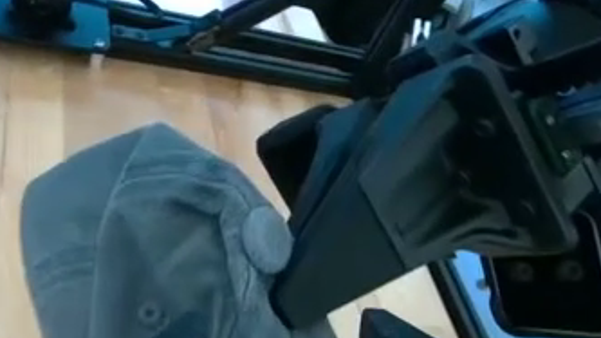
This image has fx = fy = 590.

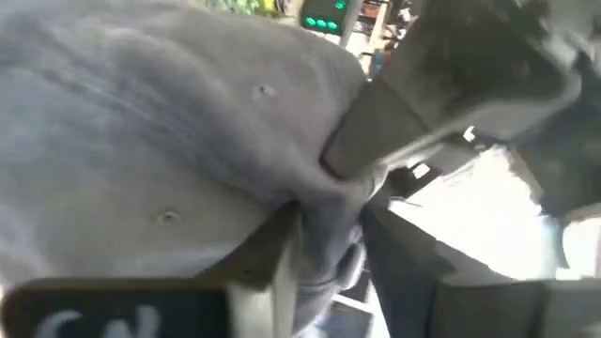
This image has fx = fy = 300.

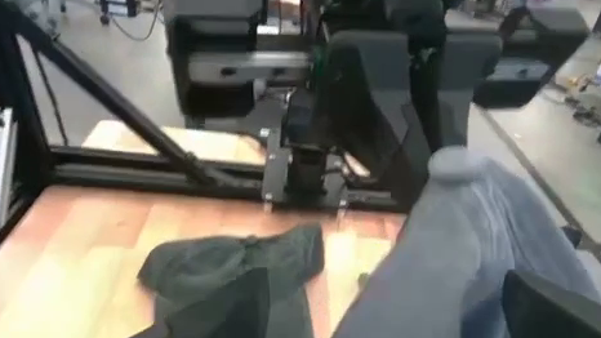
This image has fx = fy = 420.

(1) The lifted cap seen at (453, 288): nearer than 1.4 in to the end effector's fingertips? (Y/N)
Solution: Y
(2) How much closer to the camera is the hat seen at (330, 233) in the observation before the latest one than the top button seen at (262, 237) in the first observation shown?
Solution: 1.5 in
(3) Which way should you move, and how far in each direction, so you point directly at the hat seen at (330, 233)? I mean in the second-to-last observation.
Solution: right 0.0 in, down 0.2 in
